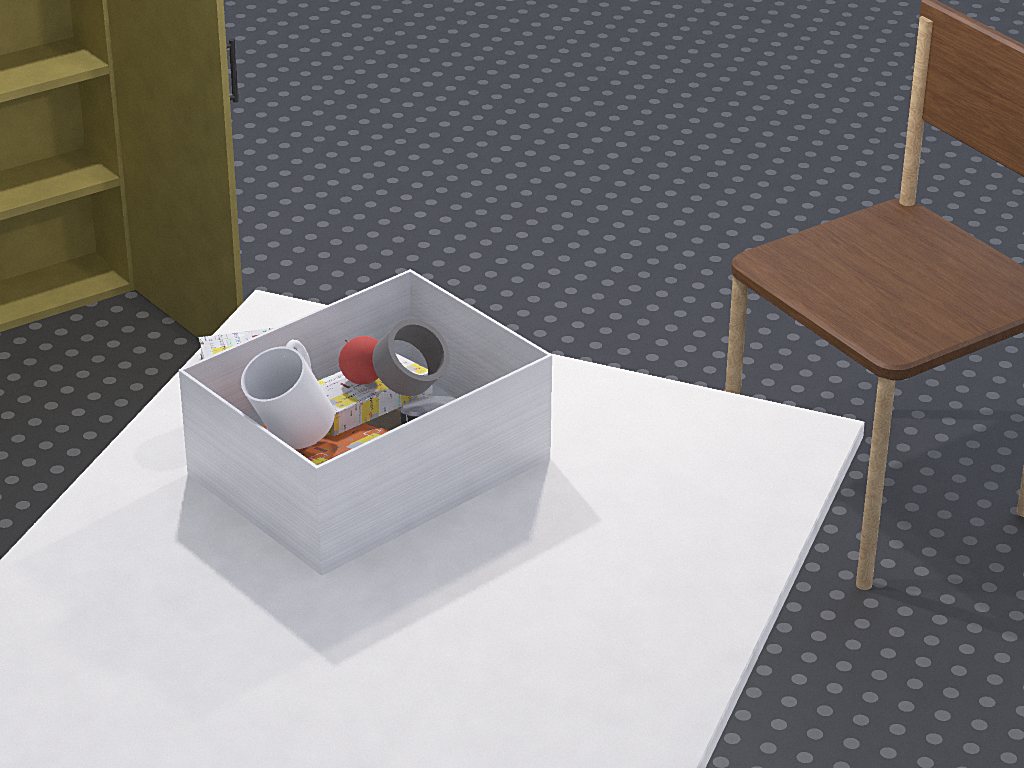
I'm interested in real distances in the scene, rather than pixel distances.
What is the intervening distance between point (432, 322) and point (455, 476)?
1.000 feet

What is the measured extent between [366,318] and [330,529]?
424mm

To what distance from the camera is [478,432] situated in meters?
3.136

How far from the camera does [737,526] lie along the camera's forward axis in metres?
3.138

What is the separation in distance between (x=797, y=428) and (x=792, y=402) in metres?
1.208

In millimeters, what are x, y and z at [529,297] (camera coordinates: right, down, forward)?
(36, -178, 4850)

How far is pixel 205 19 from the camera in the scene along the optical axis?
4228 millimetres

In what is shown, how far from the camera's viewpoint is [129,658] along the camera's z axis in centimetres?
290.4

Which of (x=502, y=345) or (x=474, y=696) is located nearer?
(x=474, y=696)

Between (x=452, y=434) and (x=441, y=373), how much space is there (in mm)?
100

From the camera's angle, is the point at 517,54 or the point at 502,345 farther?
the point at 517,54

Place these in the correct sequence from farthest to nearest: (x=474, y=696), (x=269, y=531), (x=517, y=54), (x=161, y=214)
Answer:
(x=517, y=54)
(x=161, y=214)
(x=269, y=531)
(x=474, y=696)

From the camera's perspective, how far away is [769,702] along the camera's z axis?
12.478 feet

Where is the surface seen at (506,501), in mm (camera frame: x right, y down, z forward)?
(-7, 159, 3181)

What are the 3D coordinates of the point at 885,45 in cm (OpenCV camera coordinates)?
(93.0, -84.3, 587.0)

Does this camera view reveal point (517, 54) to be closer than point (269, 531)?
No

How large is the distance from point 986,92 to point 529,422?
1230mm

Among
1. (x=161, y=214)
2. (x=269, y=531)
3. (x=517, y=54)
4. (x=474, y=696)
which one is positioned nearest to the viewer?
(x=474, y=696)

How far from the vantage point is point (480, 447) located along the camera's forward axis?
3.152 metres

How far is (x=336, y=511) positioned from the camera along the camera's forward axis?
118.50 inches

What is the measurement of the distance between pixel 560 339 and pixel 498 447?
1551 mm

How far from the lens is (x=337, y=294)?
4.855m

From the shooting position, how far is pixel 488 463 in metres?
3.178
